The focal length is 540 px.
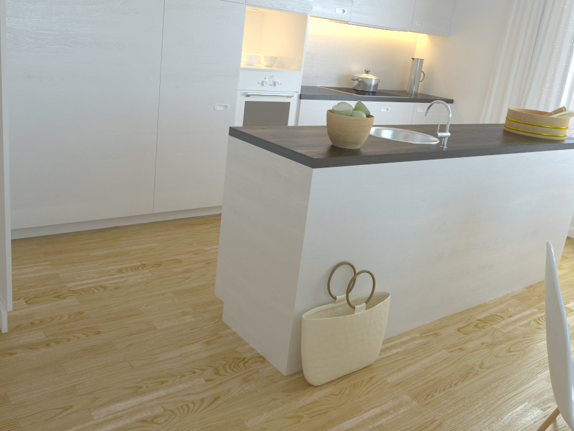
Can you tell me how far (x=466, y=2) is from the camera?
521cm

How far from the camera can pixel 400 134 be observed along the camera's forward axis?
3.00m

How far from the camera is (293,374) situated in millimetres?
2364

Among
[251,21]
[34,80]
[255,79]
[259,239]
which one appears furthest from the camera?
[251,21]

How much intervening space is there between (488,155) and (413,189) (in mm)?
579

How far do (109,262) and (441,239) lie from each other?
186 centimetres

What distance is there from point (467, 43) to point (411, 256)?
3410 millimetres

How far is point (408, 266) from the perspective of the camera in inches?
105

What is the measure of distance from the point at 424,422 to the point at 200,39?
2.64 meters

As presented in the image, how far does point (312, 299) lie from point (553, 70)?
3.49 m

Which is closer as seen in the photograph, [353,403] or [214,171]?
[353,403]

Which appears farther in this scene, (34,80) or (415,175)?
(34,80)

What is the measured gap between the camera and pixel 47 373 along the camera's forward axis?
2.17 metres

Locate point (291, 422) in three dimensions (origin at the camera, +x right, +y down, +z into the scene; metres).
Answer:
(0.02, 0.77, 2.08)

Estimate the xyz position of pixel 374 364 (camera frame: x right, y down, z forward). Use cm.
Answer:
(40, 67, 251)

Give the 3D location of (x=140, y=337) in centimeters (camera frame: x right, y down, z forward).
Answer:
(-66, 55, 249)

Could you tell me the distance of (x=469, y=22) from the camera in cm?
521

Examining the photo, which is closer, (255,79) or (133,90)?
(133,90)

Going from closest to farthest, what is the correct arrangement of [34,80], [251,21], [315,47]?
[34,80]
[251,21]
[315,47]

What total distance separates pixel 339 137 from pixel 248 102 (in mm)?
1827

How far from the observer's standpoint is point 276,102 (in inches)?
162

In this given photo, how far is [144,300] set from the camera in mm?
2803

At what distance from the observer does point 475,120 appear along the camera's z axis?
17.3 ft
